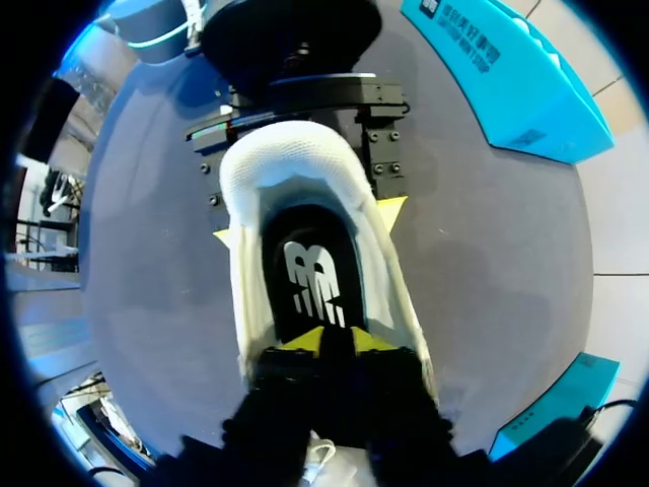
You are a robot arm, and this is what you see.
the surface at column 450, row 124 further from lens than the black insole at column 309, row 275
Yes

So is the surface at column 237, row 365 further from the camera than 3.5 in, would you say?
Yes

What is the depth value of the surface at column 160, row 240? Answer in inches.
6.3 in

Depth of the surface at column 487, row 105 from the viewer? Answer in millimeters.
160 mm

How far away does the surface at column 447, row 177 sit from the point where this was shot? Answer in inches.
7.0 in

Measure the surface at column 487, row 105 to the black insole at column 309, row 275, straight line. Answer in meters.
0.268 m

